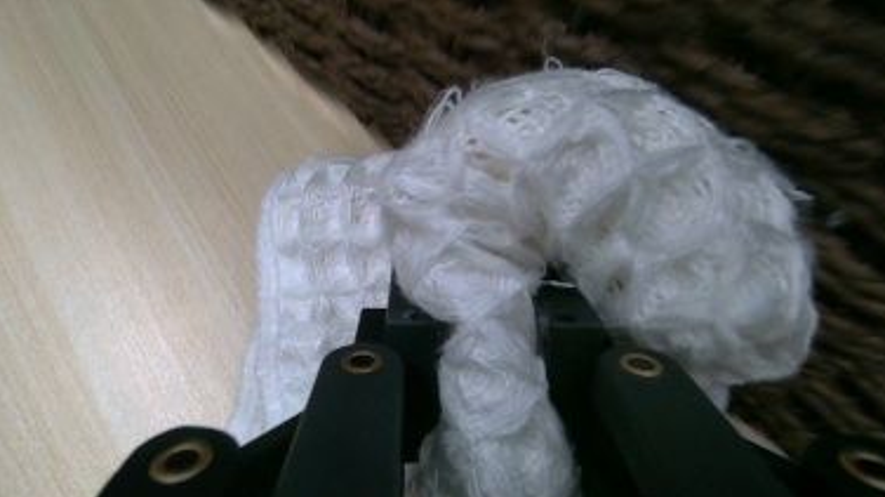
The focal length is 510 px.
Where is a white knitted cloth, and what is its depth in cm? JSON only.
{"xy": [561, 170], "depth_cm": 7.7}
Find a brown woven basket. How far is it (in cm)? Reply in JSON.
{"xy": [780, 43], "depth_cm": 6.1}
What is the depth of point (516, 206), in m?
0.081
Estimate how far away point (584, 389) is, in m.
0.076
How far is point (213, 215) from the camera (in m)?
0.140
